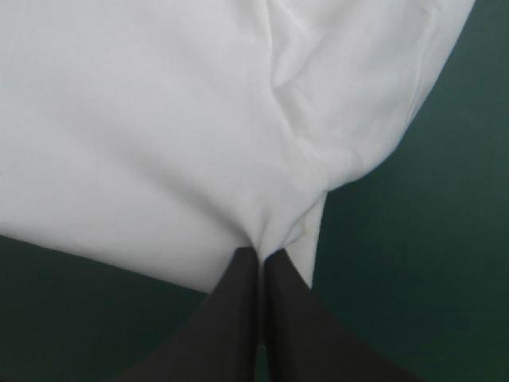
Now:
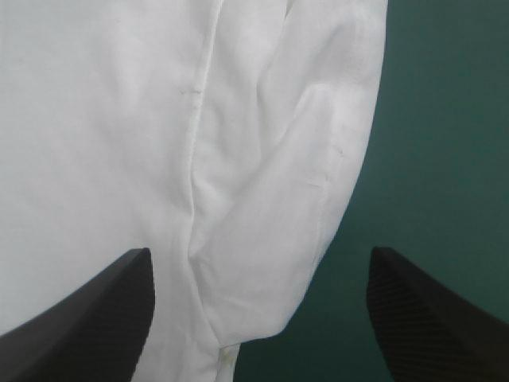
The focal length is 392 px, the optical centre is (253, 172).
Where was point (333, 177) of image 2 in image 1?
[435, 27]
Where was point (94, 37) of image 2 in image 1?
out of view
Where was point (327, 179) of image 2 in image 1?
[426, 30]
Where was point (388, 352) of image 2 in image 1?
on the gripper
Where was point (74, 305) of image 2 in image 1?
on the gripper
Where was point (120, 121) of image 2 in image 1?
out of view
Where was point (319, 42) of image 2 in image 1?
out of view
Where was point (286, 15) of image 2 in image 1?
out of view
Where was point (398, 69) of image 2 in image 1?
out of view
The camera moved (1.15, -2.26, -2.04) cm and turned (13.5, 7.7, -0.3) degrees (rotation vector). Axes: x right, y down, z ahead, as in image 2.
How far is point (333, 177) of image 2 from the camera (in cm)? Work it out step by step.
Same point in image 1: (435, 27)
Lens distortion: small
Corrected for the turn = (435, 27) rotated by (-13.5, -7.7, 0.3) degrees = (367, 131)
Shift in y = 131 - 177 = -46 px
Pixels from centre = 131 - 172 = -41 px
Depth = (focal length × move down - pixels from centre × move ahead) / shift = (392 × (-2.26) - (-41) × (-2.04)) / (-46) = (-885.92 - 83.64) / (-46) = -969.56 / (-46) = 21.1 cm
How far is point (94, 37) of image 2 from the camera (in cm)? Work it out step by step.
Same point in image 1: out of view, so can't triangulate
Depth by eye ≈ 21.6 cm
